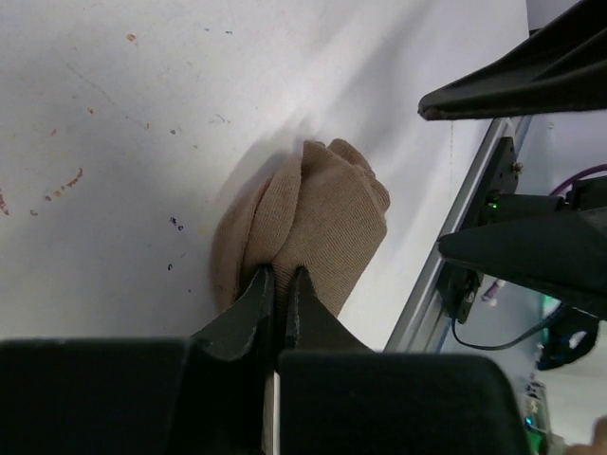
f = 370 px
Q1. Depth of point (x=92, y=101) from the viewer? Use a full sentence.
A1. Seen from the camera, point (x=92, y=101) lies at a depth of 4.4 in.

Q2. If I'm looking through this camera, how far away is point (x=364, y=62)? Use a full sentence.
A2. Seen from the camera, point (x=364, y=62) lies at a depth of 8.2 in.

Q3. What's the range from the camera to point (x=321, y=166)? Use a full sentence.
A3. The estimated depth of point (x=321, y=166) from the camera is 6.0 in.

